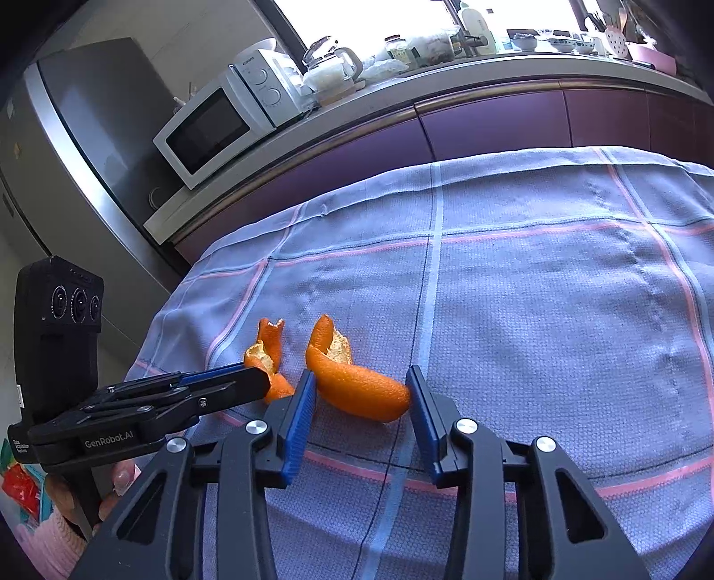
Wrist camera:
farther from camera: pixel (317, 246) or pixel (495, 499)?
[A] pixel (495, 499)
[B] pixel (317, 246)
[B]
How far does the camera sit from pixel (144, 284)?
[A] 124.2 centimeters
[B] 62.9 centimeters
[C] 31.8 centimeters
[B]
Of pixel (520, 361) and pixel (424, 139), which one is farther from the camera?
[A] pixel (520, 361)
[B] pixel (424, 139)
[B]
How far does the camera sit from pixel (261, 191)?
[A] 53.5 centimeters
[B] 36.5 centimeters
[A]
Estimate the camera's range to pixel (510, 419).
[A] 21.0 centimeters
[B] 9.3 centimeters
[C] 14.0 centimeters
[B]
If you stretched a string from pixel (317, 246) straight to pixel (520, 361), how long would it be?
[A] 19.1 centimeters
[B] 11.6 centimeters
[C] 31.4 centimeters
[A]
